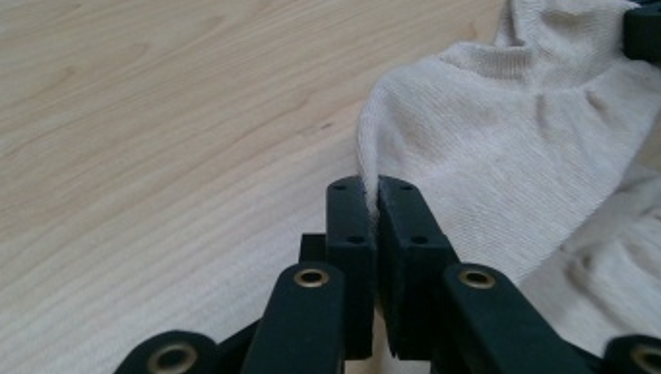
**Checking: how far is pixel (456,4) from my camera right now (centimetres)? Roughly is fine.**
29 centimetres.

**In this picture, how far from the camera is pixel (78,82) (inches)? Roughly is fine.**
9 inches.

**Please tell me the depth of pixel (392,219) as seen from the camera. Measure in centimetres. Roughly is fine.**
9 centimetres.

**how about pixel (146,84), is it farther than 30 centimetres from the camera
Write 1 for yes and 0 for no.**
0

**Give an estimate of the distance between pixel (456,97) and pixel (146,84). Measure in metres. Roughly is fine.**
0.16 metres.

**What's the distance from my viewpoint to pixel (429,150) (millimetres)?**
151 millimetres.

